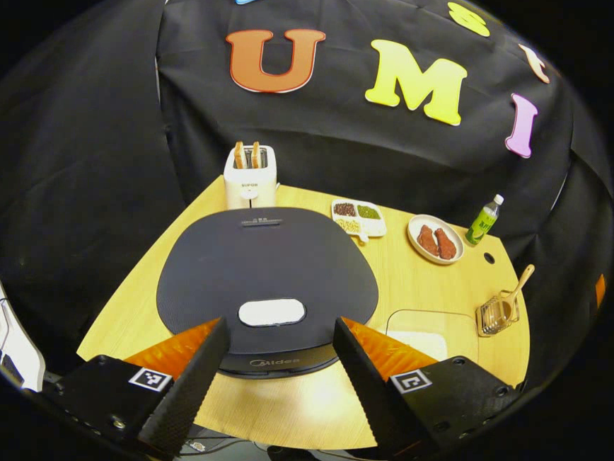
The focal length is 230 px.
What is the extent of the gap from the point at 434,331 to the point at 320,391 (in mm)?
279

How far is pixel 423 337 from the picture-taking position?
1.215ft

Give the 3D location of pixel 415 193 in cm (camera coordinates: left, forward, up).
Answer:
(-42.4, 79.7, 16.1)

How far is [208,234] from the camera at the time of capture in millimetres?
233

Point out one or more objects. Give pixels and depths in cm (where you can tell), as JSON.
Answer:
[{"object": "white button", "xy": [271, 313]}, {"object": "wooden spoon", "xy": [519, 285]}, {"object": "dark rice cooker", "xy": [267, 278], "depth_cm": 19.4}, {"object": "white toaster", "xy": [250, 180], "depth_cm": 44.5}, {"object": "green bottle", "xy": [483, 221], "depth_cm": 55.1}, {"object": "clear chopstick holder", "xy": [496, 313]}]

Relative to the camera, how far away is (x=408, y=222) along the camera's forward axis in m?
0.67

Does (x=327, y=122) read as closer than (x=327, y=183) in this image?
Yes

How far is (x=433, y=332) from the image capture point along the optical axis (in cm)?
38.0

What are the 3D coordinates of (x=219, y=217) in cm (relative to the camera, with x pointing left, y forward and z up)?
(10.6, 26.0, 1.8)

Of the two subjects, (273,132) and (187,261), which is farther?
(273,132)

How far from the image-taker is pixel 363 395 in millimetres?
83

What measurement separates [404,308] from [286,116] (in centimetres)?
71.0

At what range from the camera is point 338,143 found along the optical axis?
708mm

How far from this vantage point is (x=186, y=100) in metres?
0.59

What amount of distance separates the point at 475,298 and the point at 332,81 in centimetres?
83.0

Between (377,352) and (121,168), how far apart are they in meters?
0.88

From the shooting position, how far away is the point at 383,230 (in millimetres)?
602
